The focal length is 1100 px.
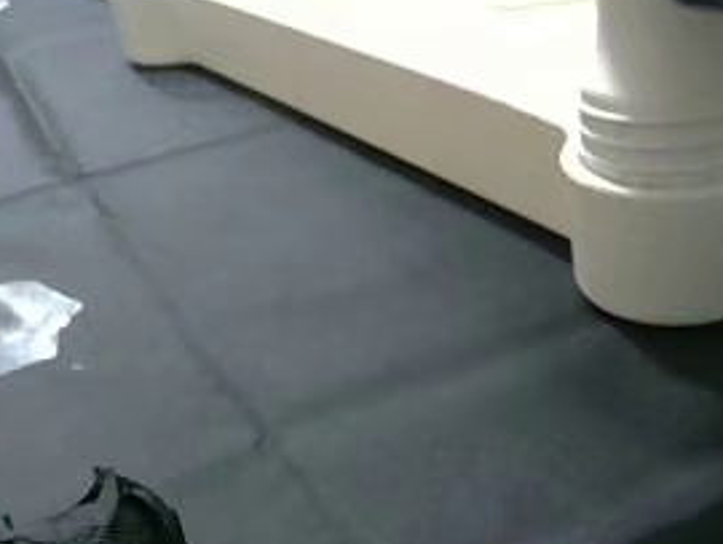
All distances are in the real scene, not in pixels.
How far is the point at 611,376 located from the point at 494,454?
3.7cm

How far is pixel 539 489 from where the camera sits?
0.708ft

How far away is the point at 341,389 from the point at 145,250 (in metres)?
0.115

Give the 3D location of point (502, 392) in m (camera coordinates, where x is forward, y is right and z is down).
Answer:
(0.249, 0.032, 0.028)

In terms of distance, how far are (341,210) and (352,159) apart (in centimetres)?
4.3

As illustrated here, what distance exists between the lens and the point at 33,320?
31.8cm

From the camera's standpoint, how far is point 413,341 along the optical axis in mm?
275

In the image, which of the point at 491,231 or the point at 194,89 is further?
the point at 194,89

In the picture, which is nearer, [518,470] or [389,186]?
[518,470]

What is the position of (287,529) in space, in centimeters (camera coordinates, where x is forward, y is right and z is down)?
(21.7, -1.5, 5.2)

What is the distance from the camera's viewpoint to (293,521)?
219mm

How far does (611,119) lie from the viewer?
24.4cm

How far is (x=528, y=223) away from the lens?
1.064ft

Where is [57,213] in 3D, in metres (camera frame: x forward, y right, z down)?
(0.388, -0.104, -0.019)

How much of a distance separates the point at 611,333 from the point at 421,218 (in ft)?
0.310

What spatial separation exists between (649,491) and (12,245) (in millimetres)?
239

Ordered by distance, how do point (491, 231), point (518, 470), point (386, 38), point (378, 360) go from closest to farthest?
1. point (518, 470)
2. point (378, 360)
3. point (491, 231)
4. point (386, 38)

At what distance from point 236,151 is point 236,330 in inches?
5.38

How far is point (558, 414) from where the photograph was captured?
0.237 m

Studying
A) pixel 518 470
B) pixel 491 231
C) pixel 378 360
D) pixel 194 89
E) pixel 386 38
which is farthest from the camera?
pixel 194 89

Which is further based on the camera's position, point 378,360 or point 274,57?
point 274,57

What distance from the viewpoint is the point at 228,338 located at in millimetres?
292

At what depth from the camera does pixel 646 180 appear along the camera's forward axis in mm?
245
